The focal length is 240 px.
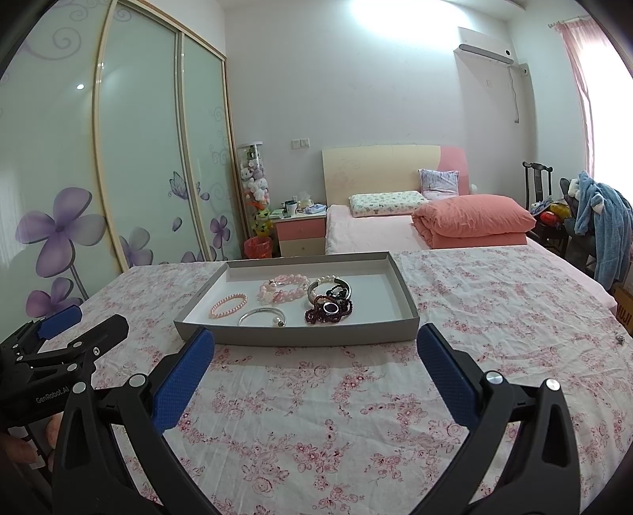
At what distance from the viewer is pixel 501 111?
1766mm

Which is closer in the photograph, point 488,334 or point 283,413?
point 283,413

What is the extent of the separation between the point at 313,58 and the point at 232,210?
1727 mm

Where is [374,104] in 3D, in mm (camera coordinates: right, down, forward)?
(552, -1456, 1956)

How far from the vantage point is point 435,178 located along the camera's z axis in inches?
78.32

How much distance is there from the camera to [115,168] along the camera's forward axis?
83.0 cm

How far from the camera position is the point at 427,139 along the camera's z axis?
2029mm

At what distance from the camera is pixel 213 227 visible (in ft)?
5.96

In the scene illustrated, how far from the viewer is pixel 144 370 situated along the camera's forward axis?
0.796ft

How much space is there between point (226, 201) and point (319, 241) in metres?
0.91

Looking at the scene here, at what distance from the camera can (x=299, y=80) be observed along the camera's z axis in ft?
6.26

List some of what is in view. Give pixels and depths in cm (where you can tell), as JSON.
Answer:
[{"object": "larger pink bead bracelet", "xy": [283, 288]}, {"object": "pink floral cloth", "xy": [495, 317], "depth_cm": 26.9}, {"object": "small pink bead bracelet", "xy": [228, 305]}, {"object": "silver bangle", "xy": [262, 317]}, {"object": "pearl-and-dark bangle", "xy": [330, 287]}, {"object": "grey tray", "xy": [317, 337], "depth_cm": 27.2}]

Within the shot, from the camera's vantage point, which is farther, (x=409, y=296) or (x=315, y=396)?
(x=409, y=296)

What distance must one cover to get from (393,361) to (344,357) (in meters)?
0.06

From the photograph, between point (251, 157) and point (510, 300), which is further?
point (251, 157)

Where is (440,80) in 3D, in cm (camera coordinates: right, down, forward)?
(126.7, -179.8, 175.9)

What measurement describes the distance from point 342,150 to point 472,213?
1.40 meters

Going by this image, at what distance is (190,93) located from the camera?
1.37m
